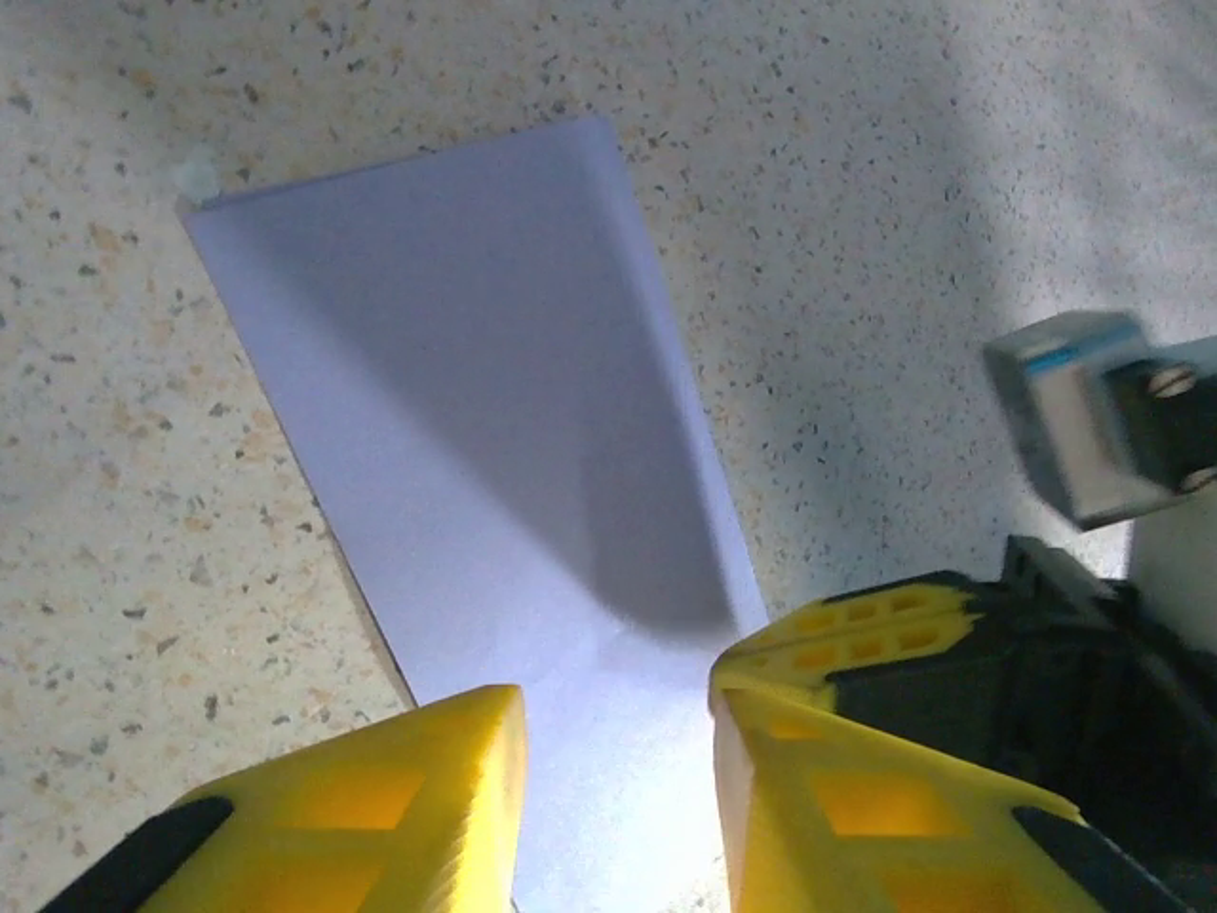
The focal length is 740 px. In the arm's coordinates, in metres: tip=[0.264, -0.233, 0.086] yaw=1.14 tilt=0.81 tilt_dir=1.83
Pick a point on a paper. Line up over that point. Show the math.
Paper: pixel (453, 322)
Where the gripper would land: (390, 624)
Error right in the image: about 0.014 m
Error up in the image: about 0.064 m
Image right, in the arm's axes = (cos(yaw), sin(yaw)) = (cos(1.14), sin(1.14)) = (0.418, 0.909)
Image up, in the arm's axes = (-sin(yaw), cos(yaw)) = (-0.909, 0.418)
Move = error right * image right + error up * image up = 0.014 * (0.418, 0.909) + 0.064 * (-0.909, 0.418) = (-0.052, 0.039) m
Goal = tip + move = (0.264, -0.233) + (-0.052, 0.039) = (0.212, -0.194) m
Distance to move = sqrt((-0.052)^2 + 0.039^2) = 0.065 m
Lined up to begin with (within 0.02 m)? 0.065 >= 0.02, so no
